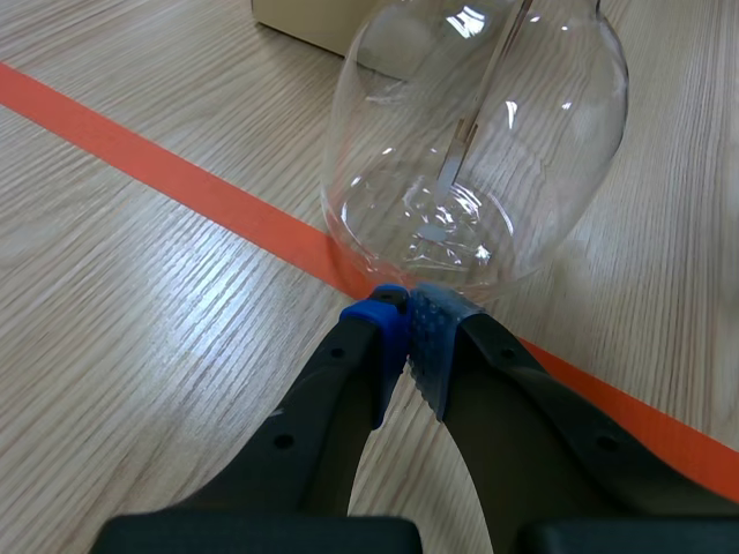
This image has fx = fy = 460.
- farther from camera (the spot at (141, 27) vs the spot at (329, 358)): the spot at (141, 27)
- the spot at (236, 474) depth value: 0.061 metres
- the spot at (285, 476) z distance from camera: 0.061 metres
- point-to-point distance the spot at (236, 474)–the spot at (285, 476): 0.007 metres
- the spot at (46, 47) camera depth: 0.214 metres
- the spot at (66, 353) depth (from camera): 0.142 metres
